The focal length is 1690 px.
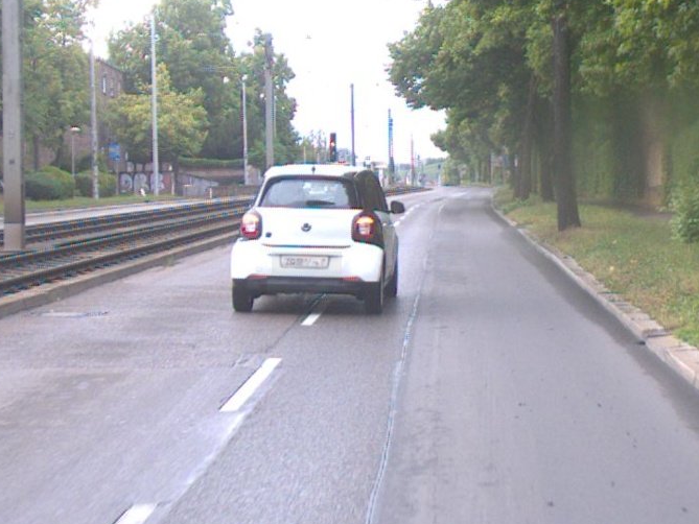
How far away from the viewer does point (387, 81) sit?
67382 millimetres

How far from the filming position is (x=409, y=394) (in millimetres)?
11814

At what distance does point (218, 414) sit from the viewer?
10879mm

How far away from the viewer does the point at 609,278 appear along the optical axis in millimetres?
21910

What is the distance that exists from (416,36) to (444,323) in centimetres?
5074

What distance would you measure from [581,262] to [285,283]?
942cm

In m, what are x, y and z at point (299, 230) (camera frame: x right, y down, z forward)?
(-0.50, -0.31, 17.26)

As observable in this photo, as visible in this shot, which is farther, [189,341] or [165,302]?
[165,302]

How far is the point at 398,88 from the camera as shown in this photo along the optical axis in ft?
220

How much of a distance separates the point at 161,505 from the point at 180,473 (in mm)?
773

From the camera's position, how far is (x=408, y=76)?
66.5 m

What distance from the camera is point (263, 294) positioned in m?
17.3

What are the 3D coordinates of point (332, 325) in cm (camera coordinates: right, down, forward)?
(-16, 60, 1700)

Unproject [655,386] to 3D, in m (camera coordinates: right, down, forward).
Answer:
(2.19, 0.85, 12.00)

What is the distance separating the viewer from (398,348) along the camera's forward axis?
1494cm

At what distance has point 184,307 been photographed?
62.6 ft

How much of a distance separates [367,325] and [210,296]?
3.71 meters

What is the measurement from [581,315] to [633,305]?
2.04 feet

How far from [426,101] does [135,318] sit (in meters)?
50.4
